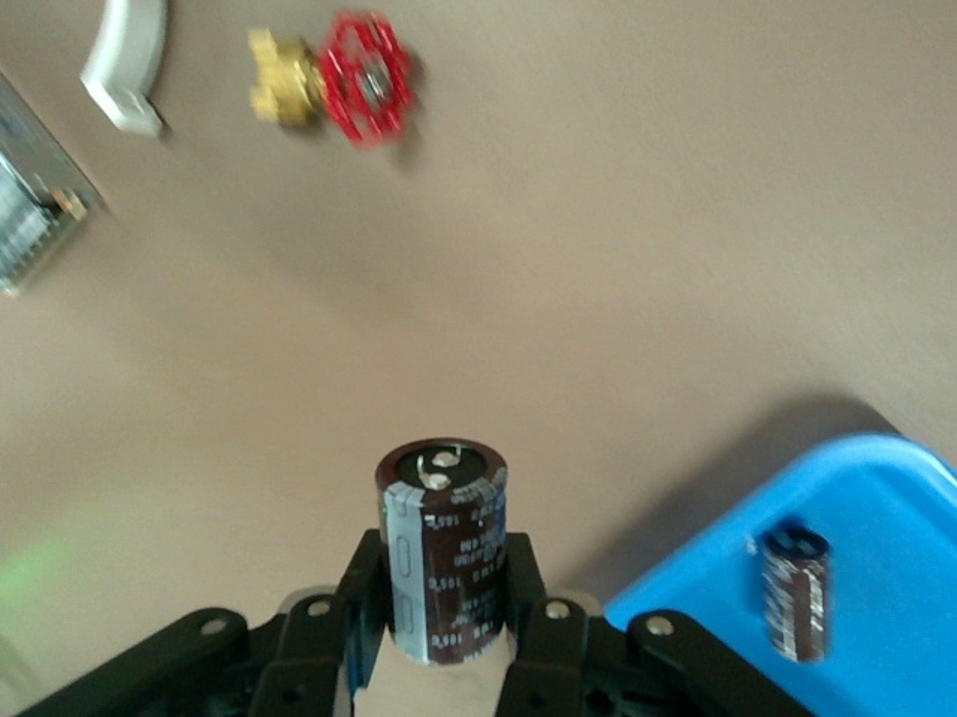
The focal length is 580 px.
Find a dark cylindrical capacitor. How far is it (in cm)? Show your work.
Location: (440, 486)
Edge pixels: (441, 439), (441, 663)
Span in pixels = 663 - 439 = 224 px
Actual span ≈ 5.2 cm
Depth = focal length * actual span / span in pixels = 580 * 5.2 / 224 = 13.5 cm
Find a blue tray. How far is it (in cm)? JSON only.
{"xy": [875, 493], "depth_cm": 28.2}
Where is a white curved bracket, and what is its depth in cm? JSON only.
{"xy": [121, 67], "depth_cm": 28.0}
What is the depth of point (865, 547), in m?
0.29
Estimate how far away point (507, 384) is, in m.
0.31
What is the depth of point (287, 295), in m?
0.32
